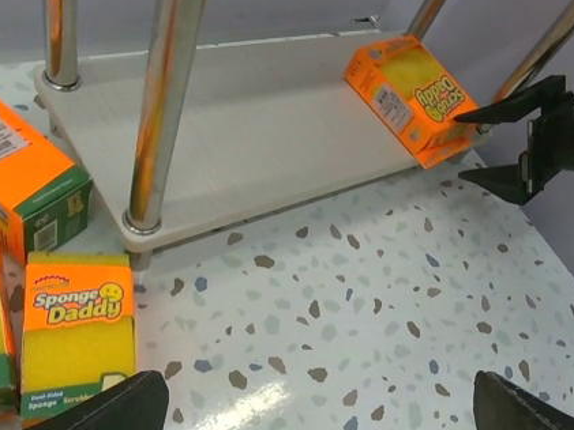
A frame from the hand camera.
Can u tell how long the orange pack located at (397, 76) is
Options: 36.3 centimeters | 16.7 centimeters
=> 16.7 centimeters
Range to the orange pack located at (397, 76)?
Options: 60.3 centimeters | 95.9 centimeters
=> 60.3 centimeters
